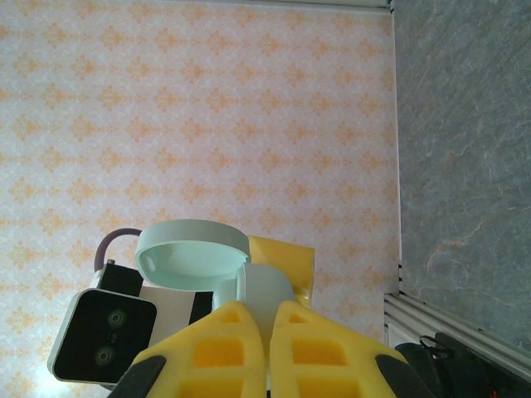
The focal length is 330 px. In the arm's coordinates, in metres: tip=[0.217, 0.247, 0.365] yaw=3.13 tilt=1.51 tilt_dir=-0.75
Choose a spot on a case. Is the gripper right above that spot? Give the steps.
Case: at (265, 286)
Going straight down, the gripper lands: right of the image
Offset right in the image ≈ 0.006 m, ignoring height (the point only appears left of the landing spot because of the viewpoint)
Offset up in the image ≈ 0.009 m
Image right, in the arm's axes = (cos(yaw), sin(yaw)) = (cos(3.13), sin(3.13)) = (-1.000, 0.012)
Image up, in the arm's axes = (-sin(yaw), cos(yaw)) = (-0.012, -1.000)
Move = offset right · image right + offset up · image up = 0.006 · (-1.000, 0.012) + 0.009 · (-0.012, -1.000) = (-0.006, -0.009) m
Goal = tip + move = (0.217, 0.247) + (-0.006, -0.009) = (0.211, 0.238) m
Length of the move = √((-0.006)² + (-0.009)²) = 0.011 m
Lined up (within 0.02 m)? 0.011 < 0.02, so yes
